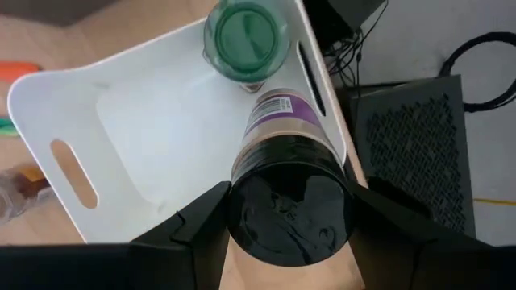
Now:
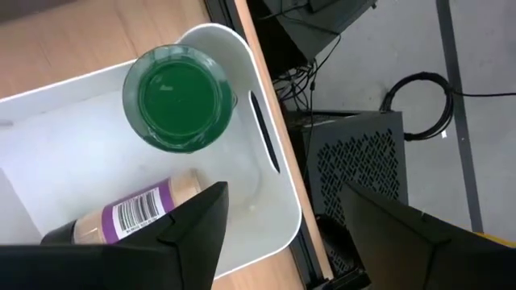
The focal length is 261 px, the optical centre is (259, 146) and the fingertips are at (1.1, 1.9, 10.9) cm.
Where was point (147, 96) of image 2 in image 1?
[223, 37]
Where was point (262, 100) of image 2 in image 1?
[309, 48]
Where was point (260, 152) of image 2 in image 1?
[308, 101]
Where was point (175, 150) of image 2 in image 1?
[245, 80]
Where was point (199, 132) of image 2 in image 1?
[264, 63]
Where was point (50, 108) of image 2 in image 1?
[134, 72]
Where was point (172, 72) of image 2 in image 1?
[240, 15]
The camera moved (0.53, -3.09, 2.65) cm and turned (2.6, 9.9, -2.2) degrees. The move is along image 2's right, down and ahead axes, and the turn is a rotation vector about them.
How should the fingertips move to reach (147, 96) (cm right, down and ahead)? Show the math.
Same point in image 1: (223, 37)
Lens distortion: small
Without the rotation = (223, 37) rotated by (-2.6, -9.9, 2.2) degrees = (181, 45)
Shift in y = 45 - 96 = -51 px
Pixels from centre = 45 - 146 = -101 px
Depth = (focal length · move down - pixels from centre · move ahead) / shift = (261 · (-3.09) - (-101) · 2.65) / (-51) = (-806.49 - (-267.65)) / (-51) = -538.84 / (-51) = 10.6 cm
Right of the camera = (x - centre x) · depth / focal length = (147 - 259) · 10.6 / 261 = -4.5 cm
Down from the camera = (y - centre y) · depth / focal length = (96 - 146) · 10.6 / 261 = -2.0 cm
Offset = (right, down, depth) - fingertips = (-4.5, -2.0, 10.6) - (1.1, 1.9, 10.9) = (-5.6, -3.9, -0.3) cm
Would the fingertips close on that exact spot? no
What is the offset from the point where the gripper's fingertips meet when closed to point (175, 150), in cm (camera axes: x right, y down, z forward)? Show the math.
Same point in image 1: (245, 80)
Lens distortion: small
Without the rotation = (245, 80) rotated by (-2.6, -9.9, 2.2) degrees = (202, 90)
Shift in y = 90 - 150 = -60 px
Pixels from centre = 90 - 146 = -56 px
Depth = (focal length · move down - pixels from centre · move ahead) / shift = (261 · (-3.09) - (-56) · 2.65) / (-60) = (-806.49 - (-148.4)) / (-60) = -658.09 / (-60) = 11.0 cm
Right of the camera = (x - centre x) · depth / focal length = (175 - 259) · 11.0 / 261 = -3.5 cm
Down from the camera = (y - centre y) · depth / focal length = (150 - 146) · 11.0 / 261 = 0.2 cm
Offset = (right, down, depth) - fingertips = (-3.5, 0.2, 11.0) - (1.1, 1.9, 10.9) = (-4.6, -1.7, 0.1) cm
Would the fingertips close on that exact spot? maybe
